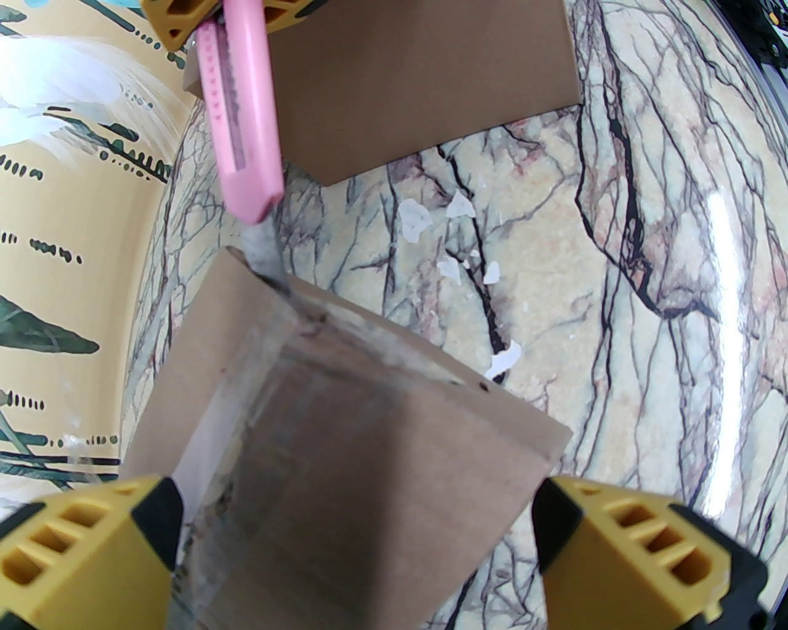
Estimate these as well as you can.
**Question:** Would the pink cutter be right of centre in a horizontally flipped copy of this image?
a: yes b: no
**Answer:** a

**Question:** Would lifting the pink cutter straight up in the picture leave it on the right side of the image?
a: no b: yes
**Answer:** a

